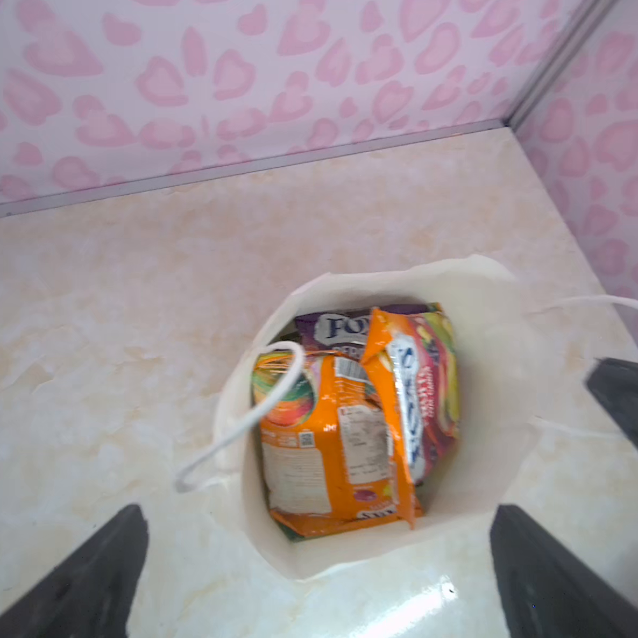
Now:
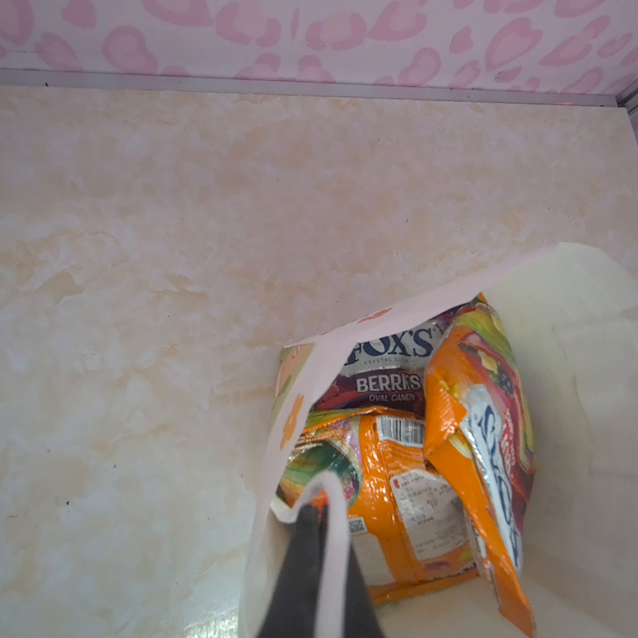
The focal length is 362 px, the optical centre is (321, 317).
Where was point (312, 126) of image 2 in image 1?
[235, 200]
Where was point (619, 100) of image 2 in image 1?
[504, 121]
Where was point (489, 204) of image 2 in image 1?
[401, 231]
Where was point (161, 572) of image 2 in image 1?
[147, 616]
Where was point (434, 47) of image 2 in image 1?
[327, 117]
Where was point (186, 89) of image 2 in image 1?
[125, 193]
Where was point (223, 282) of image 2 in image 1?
[174, 344]
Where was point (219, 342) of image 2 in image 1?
[177, 397]
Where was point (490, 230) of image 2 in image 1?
[405, 252]
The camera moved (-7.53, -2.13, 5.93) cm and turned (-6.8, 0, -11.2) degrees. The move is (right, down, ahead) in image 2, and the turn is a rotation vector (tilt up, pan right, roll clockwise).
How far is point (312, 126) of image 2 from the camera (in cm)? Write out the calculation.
Match in image 1: (235, 200)
Lens distortion: small, but non-square pixels can throw off triangulation
Depth ≈ 45.1 cm
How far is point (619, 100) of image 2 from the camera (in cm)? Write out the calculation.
Match in image 1: (504, 121)
Lens distortion: small, but non-square pixels can throw off triangulation
Depth ≈ 61.1 cm
